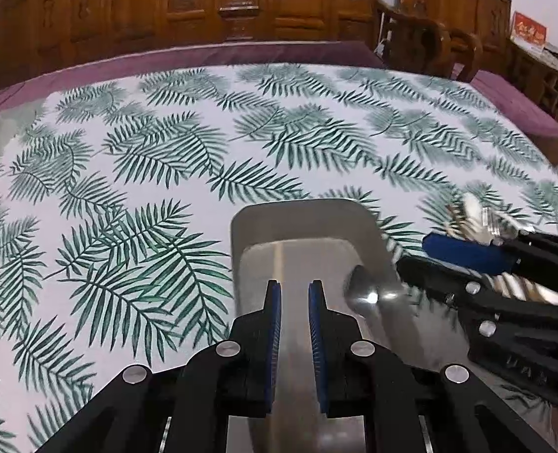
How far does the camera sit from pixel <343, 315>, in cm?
10.4 cm.
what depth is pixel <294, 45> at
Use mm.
1046 mm.
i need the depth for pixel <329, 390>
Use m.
0.073 m.
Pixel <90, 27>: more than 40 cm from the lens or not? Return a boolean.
True
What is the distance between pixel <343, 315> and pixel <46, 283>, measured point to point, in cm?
31.0 cm.
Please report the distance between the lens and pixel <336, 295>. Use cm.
26.3 cm.
